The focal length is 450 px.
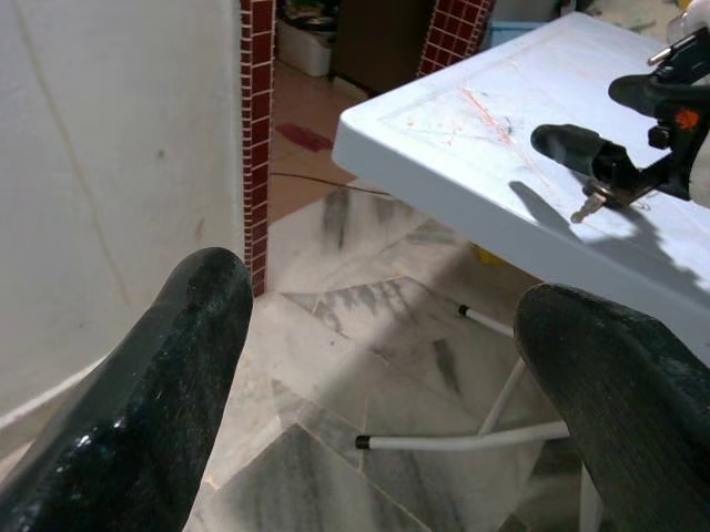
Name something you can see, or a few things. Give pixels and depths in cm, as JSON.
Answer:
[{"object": "small key", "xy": [588, 206], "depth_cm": 33.3}]

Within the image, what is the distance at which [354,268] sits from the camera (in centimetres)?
125.1

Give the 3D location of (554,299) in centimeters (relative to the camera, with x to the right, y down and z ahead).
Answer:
(4.0, 0.8, 9.0)

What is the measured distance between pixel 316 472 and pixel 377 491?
4.79 inches

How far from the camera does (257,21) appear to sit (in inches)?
27.50

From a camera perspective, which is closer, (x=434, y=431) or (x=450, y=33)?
(x=434, y=431)

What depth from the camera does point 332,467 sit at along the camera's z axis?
2.852ft

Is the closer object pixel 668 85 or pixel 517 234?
pixel 668 85

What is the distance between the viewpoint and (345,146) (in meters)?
0.38

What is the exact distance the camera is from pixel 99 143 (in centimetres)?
63.3

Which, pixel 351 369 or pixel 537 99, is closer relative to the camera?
pixel 537 99

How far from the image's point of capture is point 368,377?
1010 mm

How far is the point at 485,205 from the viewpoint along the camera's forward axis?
1.081 feet

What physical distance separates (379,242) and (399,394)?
0.51m

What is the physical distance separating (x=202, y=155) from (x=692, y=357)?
2.678 ft

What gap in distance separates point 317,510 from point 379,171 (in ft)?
2.30

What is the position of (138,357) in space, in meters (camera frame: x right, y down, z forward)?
(-0.030, 0.013, 0.062)

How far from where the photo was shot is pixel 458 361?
3.555 ft
